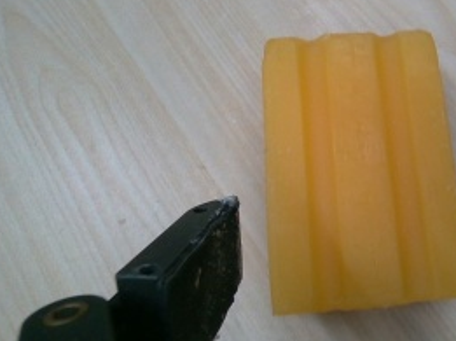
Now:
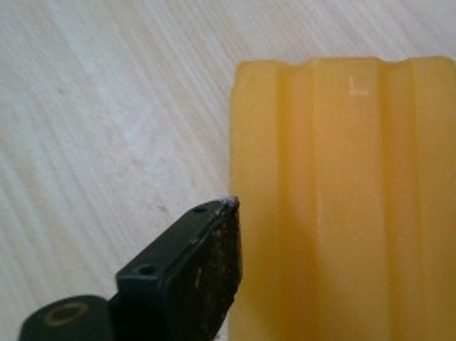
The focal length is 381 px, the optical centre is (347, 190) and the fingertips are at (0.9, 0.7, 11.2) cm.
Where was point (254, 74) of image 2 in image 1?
[278, 49]
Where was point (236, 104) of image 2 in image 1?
[266, 77]
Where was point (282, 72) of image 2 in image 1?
[300, 47]
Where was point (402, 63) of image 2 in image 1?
[391, 37]
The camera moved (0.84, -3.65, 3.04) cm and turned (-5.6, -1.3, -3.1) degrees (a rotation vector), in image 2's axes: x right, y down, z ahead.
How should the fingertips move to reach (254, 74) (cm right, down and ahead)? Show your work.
In image 1: (278, 49)
Lens distortion: small
Corrected for the turn = (278, 49) rotated by (5.6, 1.3, 3.1) degrees = (293, 2)
Shift in y = 2 - 74 = -72 px
Pixels from centre = 2 - 190 = -188 px
Depth = (focal length · move down - pixels from centre · move ahead) / shift = (381 · (-3.65) - (-188) · 3.04) / (-72) = (-1390.65 - (-571.52)) / (-72) = -819.13 / (-72) = 11.4 cm
Right of the camera = (x - centre x) · depth / focal length = (254 - 347) · 11.4 / 381 = -2.8 cm
Down from the camera = (y - centre y) · depth / focal length = (74 - 190) · 11.4 / 381 = -3.5 cm
Offset = (right, down, depth) - fingertips = (-2.8, -3.5, 11.4) - (0.9, 0.7, 11.2) = (-3.7, -4.2, 0.2) cm
Between the fingers? no
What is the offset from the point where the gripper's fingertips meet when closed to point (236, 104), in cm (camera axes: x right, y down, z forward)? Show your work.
In image 1: (266, 77)
Lens distortion: small
Corrected for the turn = (266, 77) rotated by (5.6, 1.3, 3.1) degrees = (280, 32)
Shift in y = 32 - 104 = -72 px
Pixels from centre = 32 - 190 = -158 px
Depth = (focal length · move down - pixels from centre · move ahead) / shift = (381 · (-3.65) - (-158) · 3.04) / (-72) = (-1390.65 - (-480.32)) / (-72) = -910.33 / (-72) = 12.6 cm
Right of the camera = (x - centre x) · depth / focal length = (236 - 347) · 12.6 / 381 = -3.7 cm
Down from the camera = (y - centre y) · depth / focal length = (104 - 190) · 12.6 / 381 = -2.8 cm
Offset = (right, down, depth) - fingertips = (-3.7, -2.8, 12.6) - (0.9, 0.7, 11.2) = (-4.6, -3.5, 1.4) cm
Between the fingers? no
